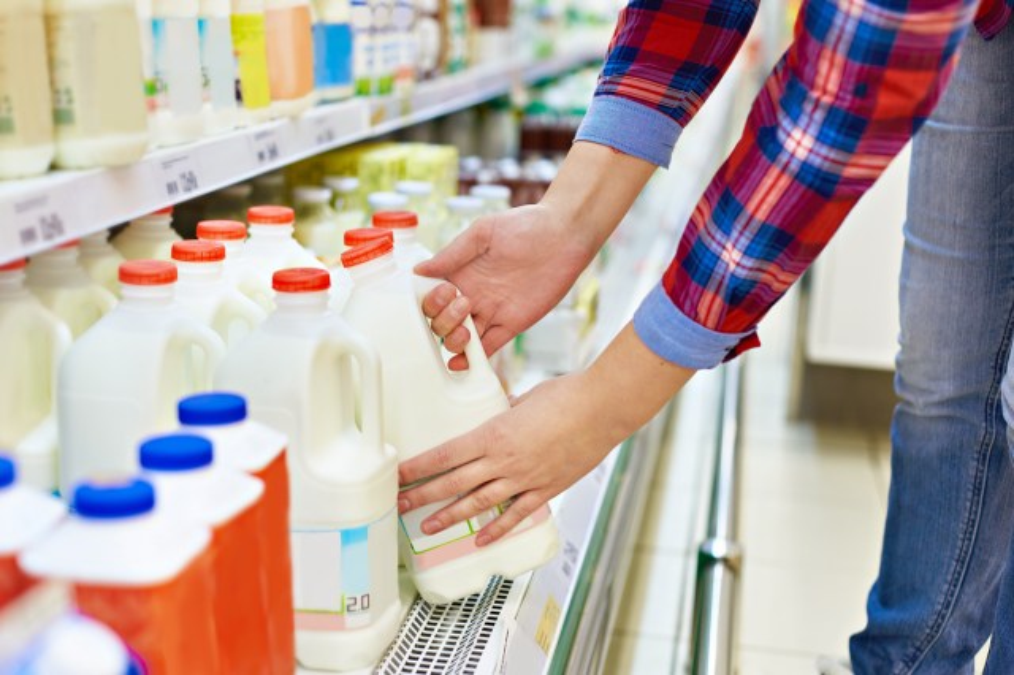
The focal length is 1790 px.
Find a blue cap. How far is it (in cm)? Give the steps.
Position in the image: (114, 499)
Edges: (73, 503), (154, 496)
Apparent size = √((154 - 73)² + (503 - 496)²) = 81 px
Physical size ≈ 4.0 cm
Depth = focal length · physical size / apparent size = 1790 · 4.0 / 81 = 88.4 cm
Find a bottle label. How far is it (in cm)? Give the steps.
Position in the image: (344, 574)
Edges: (297, 620), (395, 525)
Apparent size = √((395 - 297)² + (620 - 525)²) = 136 px
Physical size ≈ 8.7 cm
Depth = focal length · physical size / apparent size = 1790 · 8.7 / 136 = 114.5 cm
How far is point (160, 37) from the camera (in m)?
1.247
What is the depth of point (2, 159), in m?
1.066
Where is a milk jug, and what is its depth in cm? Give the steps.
Position in the image: (327, 469)
Edges: (292, 270), (362, 666)
Apparent size = √((362 - 292)² + (666 - 270)²) = 402 px
Physical size ≈ 25.2 cm
Depth = focal length · physical size / apparent size = 1790 · 25.2 / 402 = 112.2 cm
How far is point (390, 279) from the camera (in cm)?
122.7
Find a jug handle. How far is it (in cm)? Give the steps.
Position in the image: (366, 382)
Edges: (352, 333), (382, 447)
Apparent size = √((382 - 352)² + (447 - 333)²) = 118 px
Physical size ≈ 7.4 cm
Depth = focal length · physical size / apparent size = 1790 · 7.4 / 118 = 112.3 cm
